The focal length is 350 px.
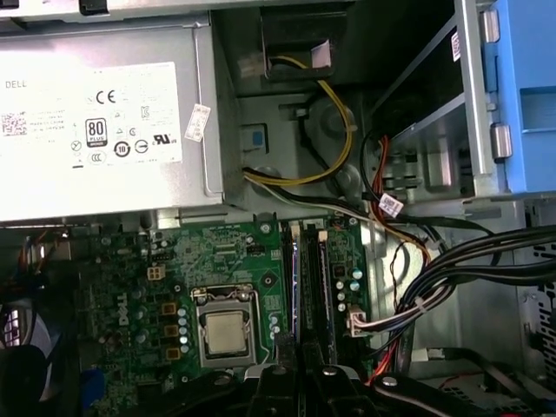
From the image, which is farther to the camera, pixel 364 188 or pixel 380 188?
pixel 364 188

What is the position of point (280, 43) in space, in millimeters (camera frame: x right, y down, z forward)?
(2, -73, 149)

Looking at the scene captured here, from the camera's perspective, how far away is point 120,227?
28.6cm

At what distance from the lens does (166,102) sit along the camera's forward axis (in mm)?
144

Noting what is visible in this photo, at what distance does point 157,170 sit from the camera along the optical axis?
144 mm

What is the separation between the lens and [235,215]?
0.291 metres

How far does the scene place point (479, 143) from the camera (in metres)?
0.140

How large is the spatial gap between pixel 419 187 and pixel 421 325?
0.400ft

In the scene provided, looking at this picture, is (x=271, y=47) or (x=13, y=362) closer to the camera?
(x=271, y=47)

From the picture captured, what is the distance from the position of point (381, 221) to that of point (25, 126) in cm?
22.5

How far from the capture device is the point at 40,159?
0.144 metres

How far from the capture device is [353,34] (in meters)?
0.179

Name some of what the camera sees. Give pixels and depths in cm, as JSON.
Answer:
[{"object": "processor socket", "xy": [224, 331], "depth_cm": 27.7}, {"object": "silver power supply", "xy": [96, 122], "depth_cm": 14.4}]

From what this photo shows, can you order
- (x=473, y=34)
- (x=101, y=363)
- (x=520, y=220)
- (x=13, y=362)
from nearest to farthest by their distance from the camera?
(x=473, y=34), (x=13, y=362), (x=520, y=220), (x=101, y=363)

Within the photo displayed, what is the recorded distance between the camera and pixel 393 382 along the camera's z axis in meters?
0.101

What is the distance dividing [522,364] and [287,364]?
300 millimetres

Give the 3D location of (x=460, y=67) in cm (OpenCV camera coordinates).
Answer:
(8.0, -6.3, 14.8)

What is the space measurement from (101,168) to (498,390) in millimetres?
313
